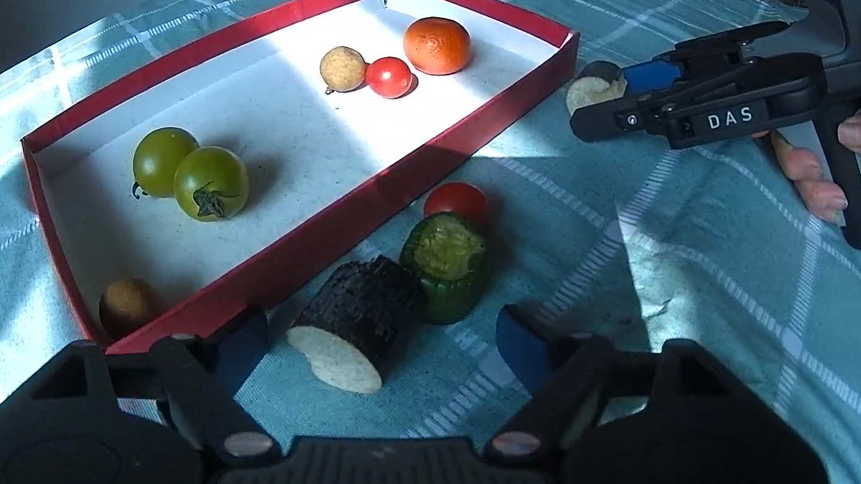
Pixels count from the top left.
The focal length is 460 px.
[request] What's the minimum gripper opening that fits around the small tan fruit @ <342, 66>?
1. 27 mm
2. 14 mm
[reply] 1. 27 mm
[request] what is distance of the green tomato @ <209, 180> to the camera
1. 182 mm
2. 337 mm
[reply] 1. 182 mm
